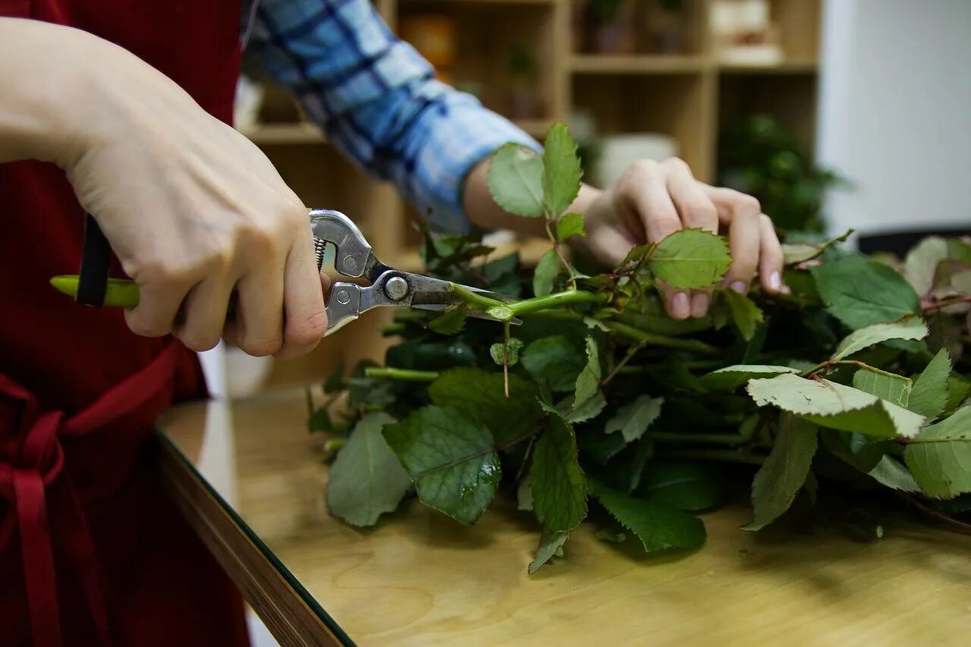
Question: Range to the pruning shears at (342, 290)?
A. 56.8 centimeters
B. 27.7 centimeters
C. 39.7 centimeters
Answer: A

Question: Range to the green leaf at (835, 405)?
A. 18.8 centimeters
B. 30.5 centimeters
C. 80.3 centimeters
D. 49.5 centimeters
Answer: D

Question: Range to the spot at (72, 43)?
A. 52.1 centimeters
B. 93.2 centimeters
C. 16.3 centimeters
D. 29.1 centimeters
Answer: A

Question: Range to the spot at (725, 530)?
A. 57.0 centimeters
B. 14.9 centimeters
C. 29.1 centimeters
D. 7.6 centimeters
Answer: A

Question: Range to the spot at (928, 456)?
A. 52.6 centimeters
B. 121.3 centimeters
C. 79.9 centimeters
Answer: A

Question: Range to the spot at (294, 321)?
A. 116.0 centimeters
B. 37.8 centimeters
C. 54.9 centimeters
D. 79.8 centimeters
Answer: C

